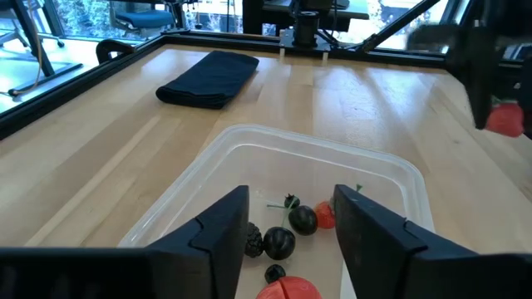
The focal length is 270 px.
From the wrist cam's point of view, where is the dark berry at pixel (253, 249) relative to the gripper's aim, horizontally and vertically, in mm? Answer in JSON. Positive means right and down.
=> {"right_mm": -22, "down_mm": 95}
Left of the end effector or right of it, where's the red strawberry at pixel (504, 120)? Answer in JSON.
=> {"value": "right"}
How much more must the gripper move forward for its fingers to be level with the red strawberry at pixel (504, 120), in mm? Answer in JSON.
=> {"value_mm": 158}
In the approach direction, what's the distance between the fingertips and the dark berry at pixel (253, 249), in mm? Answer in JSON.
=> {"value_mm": 83}
